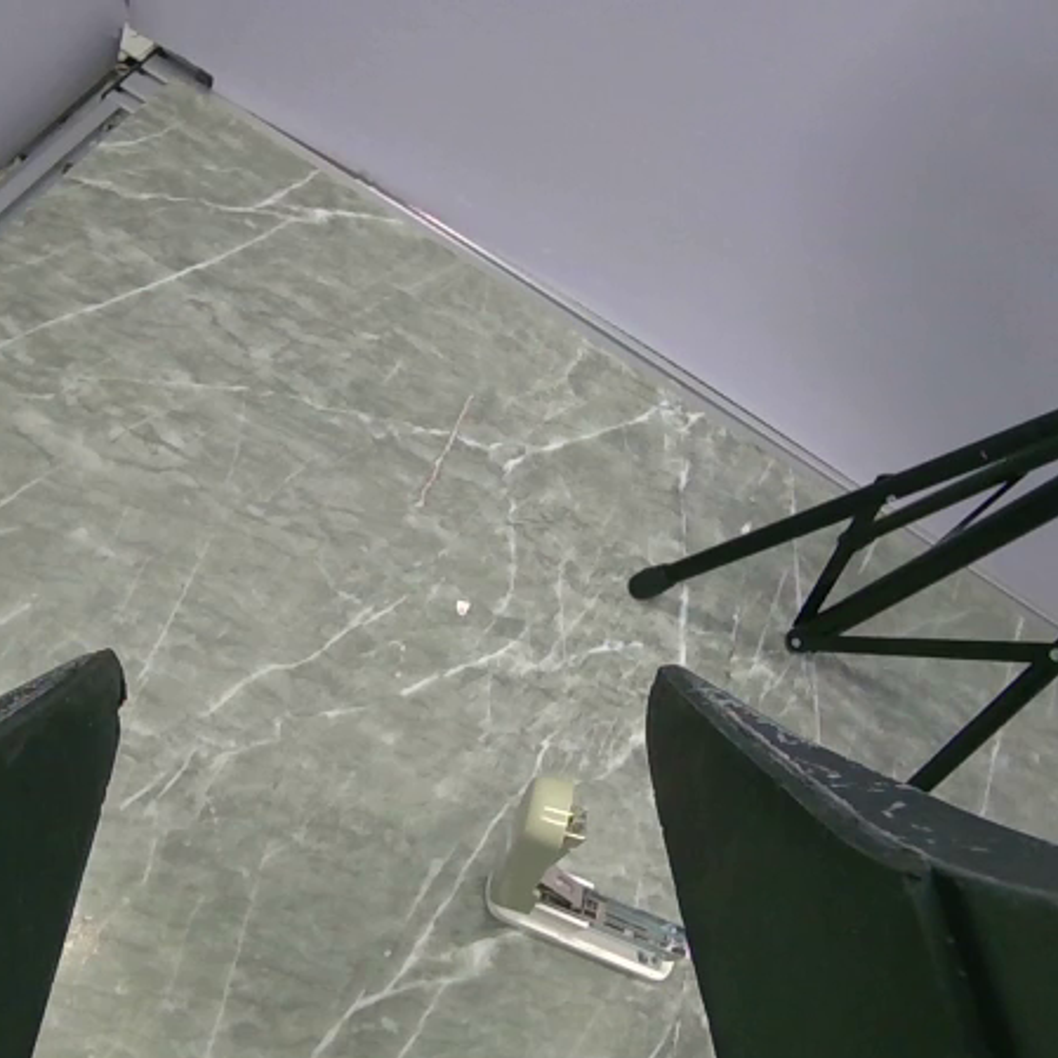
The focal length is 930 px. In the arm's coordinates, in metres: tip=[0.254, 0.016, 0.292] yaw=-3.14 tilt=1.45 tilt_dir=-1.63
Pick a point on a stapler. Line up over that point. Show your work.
Stapler: pixel (576, 891)
Spot straight below the gripper: (101, 951)
Gap right in the picture ≈ 0.202 m
Gap up in the picture ≈ 0.038 m
Picture right, in the arm's axes = (cos(yaw), sin(yaw)) = (cos(-3.14), sin(-3.14)) = (-1.000, -0.002)
Picture up, in the arm's axes = (-sin(yaw), cos(yaw)) = (0.002, -1.000)
Move = gap right * picture right + gap up * picture up = 0.202 * (-1.000, -0.002) + 0.038 * (0.002, -1.000) = (-0.202, -0.038) m
New position = tip + move = (0.254, 0.016) + (-0.202, -0.038) = (0.052, -0.022) m
Length of the move = sqrt((-0.202)^2 + (-0.038)^2) = 0.206 m
Lined up before the move (within 0.02 m)? 0.206 >= 0.02, so no
